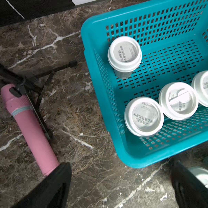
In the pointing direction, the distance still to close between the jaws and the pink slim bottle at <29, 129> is 129 millimetres.
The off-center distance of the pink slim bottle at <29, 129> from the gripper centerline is 189 millimetres to the left.
